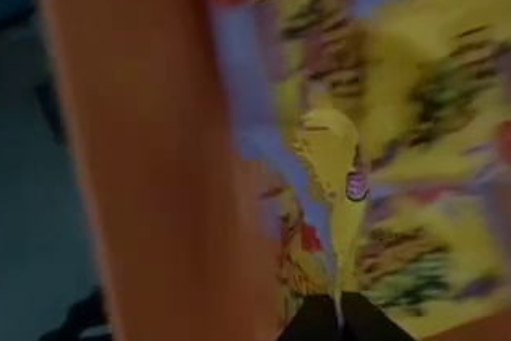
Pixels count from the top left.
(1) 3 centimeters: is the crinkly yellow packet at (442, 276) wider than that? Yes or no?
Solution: yes
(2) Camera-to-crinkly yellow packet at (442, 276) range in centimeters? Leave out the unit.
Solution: 19.0
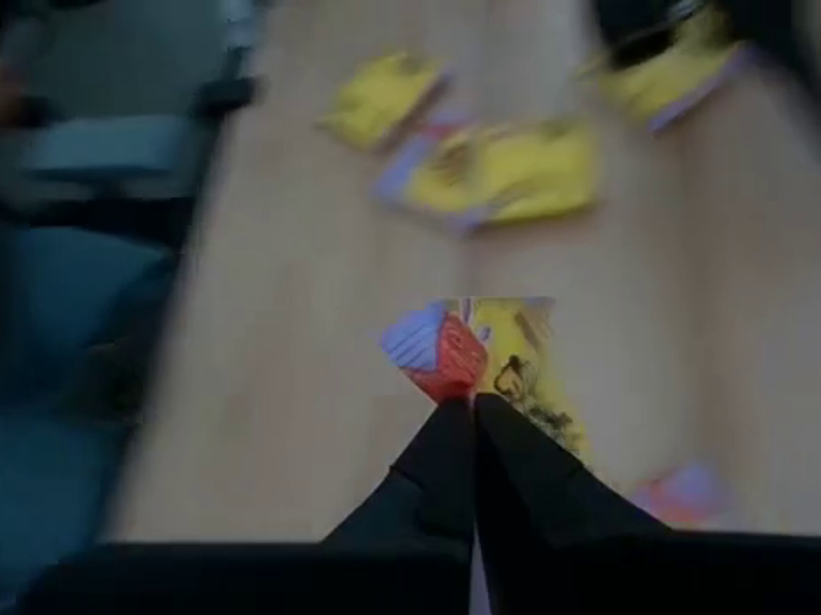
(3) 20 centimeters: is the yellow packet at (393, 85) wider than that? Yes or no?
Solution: no
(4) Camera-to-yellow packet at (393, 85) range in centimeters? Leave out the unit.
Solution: 40.7
